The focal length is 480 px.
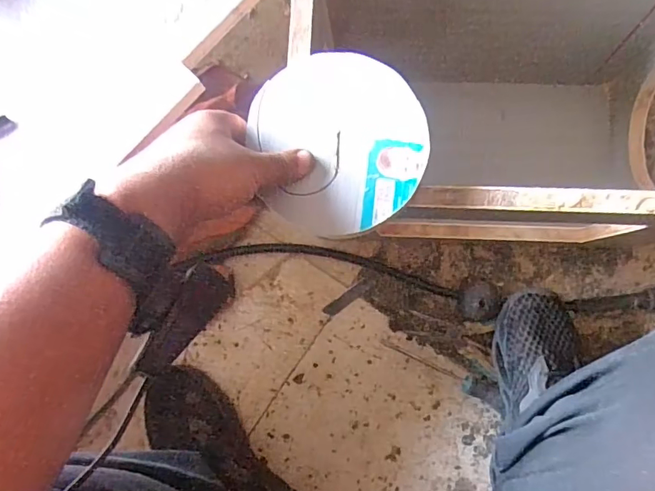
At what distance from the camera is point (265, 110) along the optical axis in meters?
0.383

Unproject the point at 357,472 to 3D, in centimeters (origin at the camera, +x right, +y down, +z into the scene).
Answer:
(3.9, 29.6, 63.0)

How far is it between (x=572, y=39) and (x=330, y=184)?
0.406 meters

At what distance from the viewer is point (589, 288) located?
24.38 inches

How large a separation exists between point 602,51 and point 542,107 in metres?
0.094

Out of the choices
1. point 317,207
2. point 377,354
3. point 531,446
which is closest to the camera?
point 531,446

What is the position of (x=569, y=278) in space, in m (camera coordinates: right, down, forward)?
(0.320, 0.044, 0.622)

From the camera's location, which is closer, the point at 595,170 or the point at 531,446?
the point at 531,446

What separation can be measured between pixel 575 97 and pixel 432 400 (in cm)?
43.6

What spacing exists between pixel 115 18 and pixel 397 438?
0.584 metres

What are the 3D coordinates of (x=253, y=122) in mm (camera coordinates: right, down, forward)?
(-57, -96, 383)

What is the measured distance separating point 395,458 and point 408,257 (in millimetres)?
264

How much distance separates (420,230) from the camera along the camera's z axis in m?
0.576

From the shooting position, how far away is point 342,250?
2.157 feet

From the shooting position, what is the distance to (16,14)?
18.44 inches

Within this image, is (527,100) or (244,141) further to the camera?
(527,100)

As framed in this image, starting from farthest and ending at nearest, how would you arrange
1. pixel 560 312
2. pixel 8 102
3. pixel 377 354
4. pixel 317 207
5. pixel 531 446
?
pixel 377 354 → pixel 560 312 → pixel 8 102 → pixel 317 207 → pixel 531 446

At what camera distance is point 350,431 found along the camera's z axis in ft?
2.090

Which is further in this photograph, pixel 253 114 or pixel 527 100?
pixel 527 100

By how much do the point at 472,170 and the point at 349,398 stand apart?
1.161 ft

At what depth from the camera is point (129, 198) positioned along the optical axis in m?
0.261

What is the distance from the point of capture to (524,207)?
37.3 centimetres

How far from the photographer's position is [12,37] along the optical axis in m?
0.462
